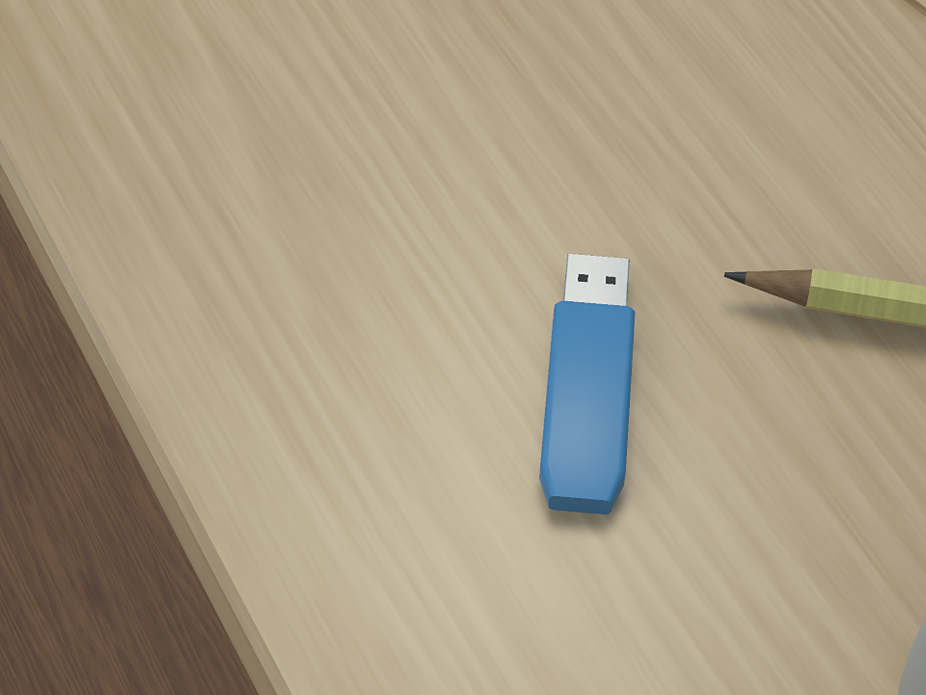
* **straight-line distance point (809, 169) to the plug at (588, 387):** 3 inches.
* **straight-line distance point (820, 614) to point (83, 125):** 7 inches.
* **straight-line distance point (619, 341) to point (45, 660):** 29 inches.
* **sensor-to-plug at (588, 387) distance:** 14 inches.
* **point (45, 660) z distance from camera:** 41 inches.
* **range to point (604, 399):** 14 inches.
